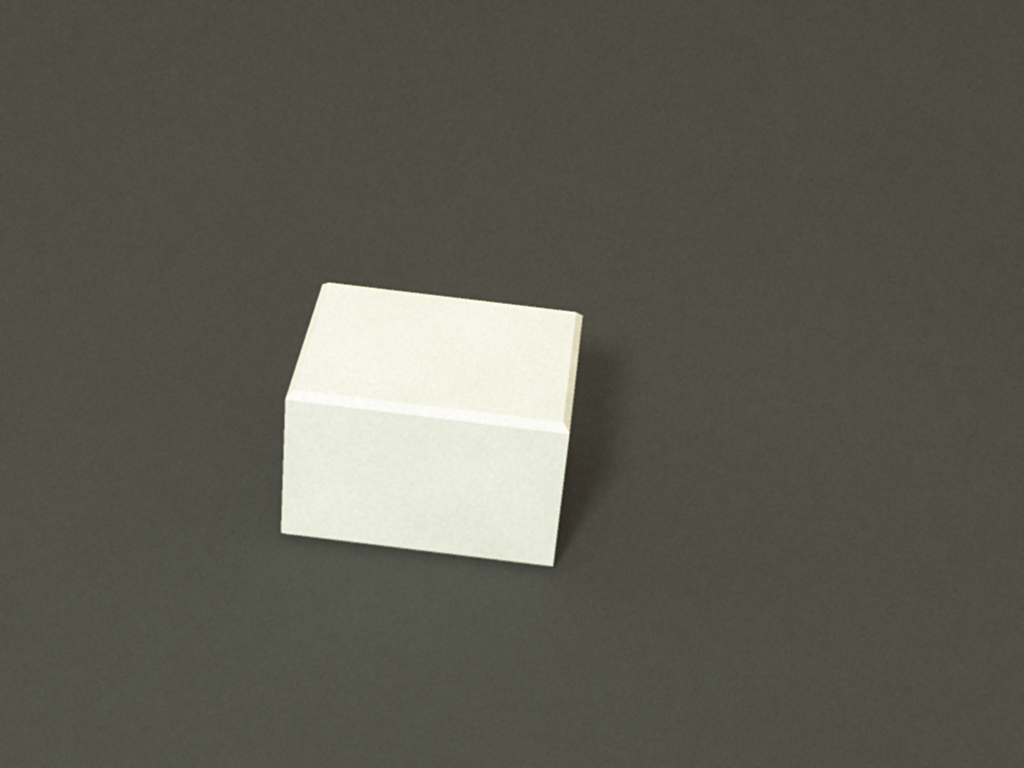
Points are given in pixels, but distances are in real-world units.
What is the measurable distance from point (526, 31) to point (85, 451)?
0.691 ft

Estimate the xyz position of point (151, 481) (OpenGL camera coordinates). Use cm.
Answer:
(-6.2, -1.7, -36.1)

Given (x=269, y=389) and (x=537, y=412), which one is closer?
(x=537, y=412)

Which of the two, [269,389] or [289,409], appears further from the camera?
[269,389]

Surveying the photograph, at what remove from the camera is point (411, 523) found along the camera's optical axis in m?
0.347

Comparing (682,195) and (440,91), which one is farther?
(440,91)

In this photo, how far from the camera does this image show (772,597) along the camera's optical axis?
1.145 feet

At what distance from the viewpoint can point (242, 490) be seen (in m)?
0.361

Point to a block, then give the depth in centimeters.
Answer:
(430, 424), 33.6 centimeters

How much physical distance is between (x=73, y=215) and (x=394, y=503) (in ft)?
0.419

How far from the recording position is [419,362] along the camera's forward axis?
13.61 inches

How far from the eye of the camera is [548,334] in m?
0.356

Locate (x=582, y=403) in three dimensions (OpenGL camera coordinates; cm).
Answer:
(1.3, -0.4, -39.3)

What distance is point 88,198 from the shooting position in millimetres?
442

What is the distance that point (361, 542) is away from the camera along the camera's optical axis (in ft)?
1.148

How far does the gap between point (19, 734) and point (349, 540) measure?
0.067 m

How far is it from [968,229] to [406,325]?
6.45 inches

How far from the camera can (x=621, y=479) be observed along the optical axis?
1.225 feet
